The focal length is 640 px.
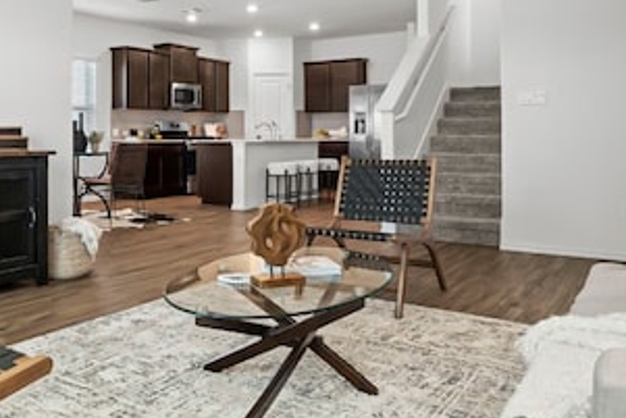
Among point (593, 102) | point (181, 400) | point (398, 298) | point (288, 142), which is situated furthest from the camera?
point (288, 142)

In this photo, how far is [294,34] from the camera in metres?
11.5

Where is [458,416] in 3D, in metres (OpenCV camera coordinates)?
(0.46, 0.69, 2.43)

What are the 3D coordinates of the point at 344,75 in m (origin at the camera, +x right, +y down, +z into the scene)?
(0.53, -2.47, 11.89)

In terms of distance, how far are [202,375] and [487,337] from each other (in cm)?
142

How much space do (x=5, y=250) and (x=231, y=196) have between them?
481 cm

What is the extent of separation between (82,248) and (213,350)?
1700mm

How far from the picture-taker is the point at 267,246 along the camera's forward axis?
100 inches

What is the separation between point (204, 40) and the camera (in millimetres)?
11360

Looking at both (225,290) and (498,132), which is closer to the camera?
(225,290)

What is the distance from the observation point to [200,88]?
10.9 metres

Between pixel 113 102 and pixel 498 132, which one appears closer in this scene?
pixel 498 132

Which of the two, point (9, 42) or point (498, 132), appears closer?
point (9, 42)

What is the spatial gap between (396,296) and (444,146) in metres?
3.33

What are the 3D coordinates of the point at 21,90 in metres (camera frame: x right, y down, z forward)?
(-2.05, -0.82, 4.15)

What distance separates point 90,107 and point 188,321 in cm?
681

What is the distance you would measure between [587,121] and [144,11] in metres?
5.84

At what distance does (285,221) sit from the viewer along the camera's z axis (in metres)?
2.56

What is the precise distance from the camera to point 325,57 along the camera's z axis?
12.2 meters

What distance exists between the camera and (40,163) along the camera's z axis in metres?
3.82

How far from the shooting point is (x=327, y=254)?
3.09m

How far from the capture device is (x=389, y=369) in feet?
9.32

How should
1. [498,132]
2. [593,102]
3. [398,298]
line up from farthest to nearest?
[498,132]
[593,102]
[398,298]
